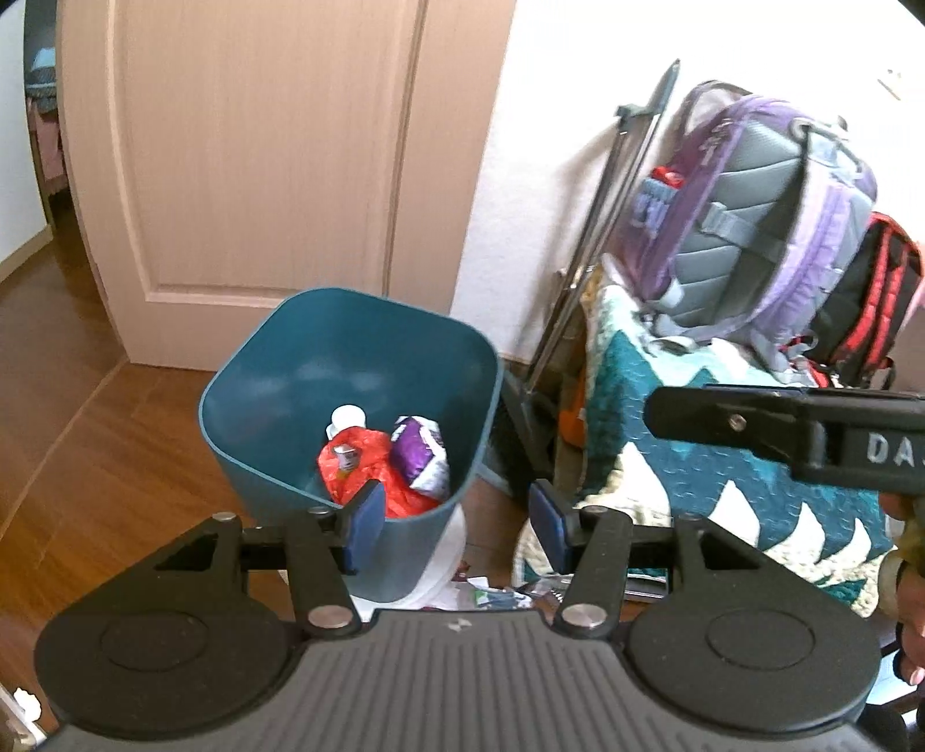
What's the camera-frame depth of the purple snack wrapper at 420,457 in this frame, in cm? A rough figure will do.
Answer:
It's roughly 38 centimetres from the lens.
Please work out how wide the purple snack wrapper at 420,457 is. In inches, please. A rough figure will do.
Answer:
Best guess: 2 inches.
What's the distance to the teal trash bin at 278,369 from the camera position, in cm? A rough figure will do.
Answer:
Estimated at 43 centimetres.
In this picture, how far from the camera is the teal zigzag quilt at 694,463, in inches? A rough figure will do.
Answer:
18 inches or so.
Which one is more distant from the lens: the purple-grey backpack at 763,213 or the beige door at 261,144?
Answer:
I think the beige door.
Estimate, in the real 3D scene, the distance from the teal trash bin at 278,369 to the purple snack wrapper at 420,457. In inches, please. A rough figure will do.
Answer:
It comes to 7 inches.
